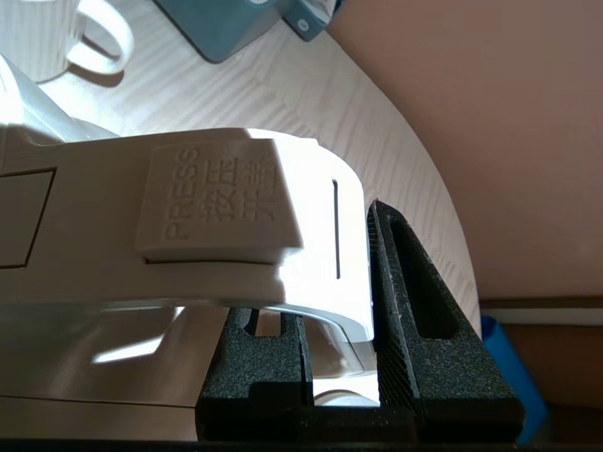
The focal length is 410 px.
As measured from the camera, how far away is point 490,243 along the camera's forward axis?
2.194ft

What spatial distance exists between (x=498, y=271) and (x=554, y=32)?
1.470 ft

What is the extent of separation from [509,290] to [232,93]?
0.647 m

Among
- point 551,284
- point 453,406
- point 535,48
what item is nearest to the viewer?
point 453,406

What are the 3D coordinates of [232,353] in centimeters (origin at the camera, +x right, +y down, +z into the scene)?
(-1.3, 2.5, 7.9)

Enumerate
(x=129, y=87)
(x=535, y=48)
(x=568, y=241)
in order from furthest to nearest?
(x=568, y=241) > (x=535, y=48) > (x=129, y=87)

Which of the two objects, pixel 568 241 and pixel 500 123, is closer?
pixel 500 123

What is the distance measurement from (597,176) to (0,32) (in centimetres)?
58.6

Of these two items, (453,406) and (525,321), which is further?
(525,321)

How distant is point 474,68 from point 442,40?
1.85 inches

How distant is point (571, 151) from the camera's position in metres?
0.472

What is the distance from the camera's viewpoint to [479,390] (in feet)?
0.230

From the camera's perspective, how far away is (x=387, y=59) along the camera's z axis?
47.1 cm

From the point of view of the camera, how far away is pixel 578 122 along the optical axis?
440 mm

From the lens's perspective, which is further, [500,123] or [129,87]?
[500,123]

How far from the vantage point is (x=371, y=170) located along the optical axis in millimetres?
457

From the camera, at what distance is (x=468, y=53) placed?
430 millimetres

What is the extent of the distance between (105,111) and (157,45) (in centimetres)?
8.2

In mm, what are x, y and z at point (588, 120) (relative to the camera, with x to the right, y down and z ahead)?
(310, -114, 435)

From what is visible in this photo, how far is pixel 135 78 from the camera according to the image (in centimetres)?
33.3

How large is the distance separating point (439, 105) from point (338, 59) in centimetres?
13.5

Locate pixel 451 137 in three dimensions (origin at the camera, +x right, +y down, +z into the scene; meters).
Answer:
(0.194, -0.114, 0.524)

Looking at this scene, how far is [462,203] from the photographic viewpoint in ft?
2.019
